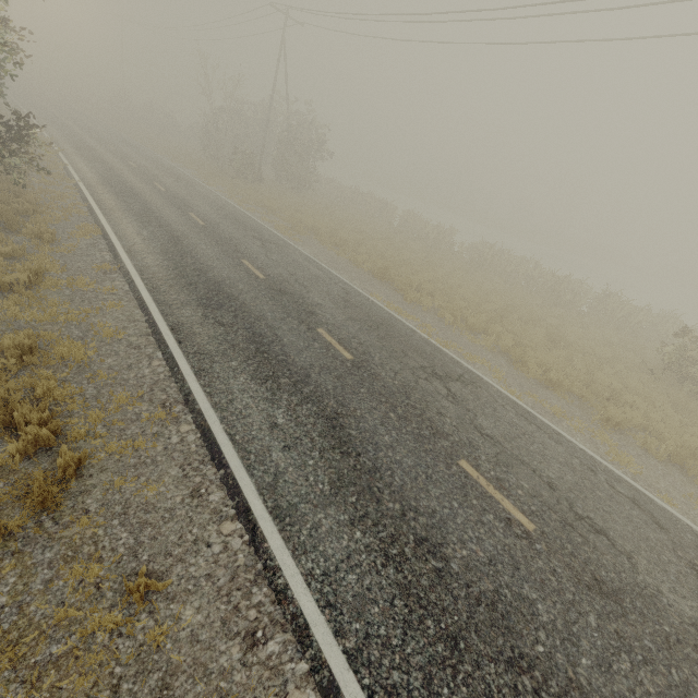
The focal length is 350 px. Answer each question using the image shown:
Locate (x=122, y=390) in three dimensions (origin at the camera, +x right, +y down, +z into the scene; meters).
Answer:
(-4.06, 0.75, 6.26)

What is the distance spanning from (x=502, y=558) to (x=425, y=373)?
4.69 m

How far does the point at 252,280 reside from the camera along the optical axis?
37.0 feet

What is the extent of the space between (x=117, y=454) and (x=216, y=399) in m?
1.71

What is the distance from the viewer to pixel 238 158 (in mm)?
27281

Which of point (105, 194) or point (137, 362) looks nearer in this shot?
point (137, 362)

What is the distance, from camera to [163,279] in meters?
9.94

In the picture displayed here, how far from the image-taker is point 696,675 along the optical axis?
4.29 meters

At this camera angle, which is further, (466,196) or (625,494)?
(466,196)

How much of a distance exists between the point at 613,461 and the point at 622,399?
141 inches

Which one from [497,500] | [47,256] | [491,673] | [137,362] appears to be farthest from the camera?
[47,256]

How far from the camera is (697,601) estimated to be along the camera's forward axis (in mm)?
5223

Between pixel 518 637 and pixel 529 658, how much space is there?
0.65 feet

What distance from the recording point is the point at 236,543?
450cm

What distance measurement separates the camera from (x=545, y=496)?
6.29 meters

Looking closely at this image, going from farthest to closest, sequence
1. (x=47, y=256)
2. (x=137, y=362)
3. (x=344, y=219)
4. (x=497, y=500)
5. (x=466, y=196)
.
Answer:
(x=466, y=196)
(x=344, y=219)
(x=47, y=256)
(x=137, y=362)
(x=497, y=500)

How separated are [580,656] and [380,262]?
1518 cm

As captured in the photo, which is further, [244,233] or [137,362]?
[244,233]

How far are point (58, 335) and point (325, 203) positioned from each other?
978 inches

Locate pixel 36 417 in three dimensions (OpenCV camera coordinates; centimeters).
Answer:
(-452, 99, 505)

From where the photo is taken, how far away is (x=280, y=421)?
6293mm
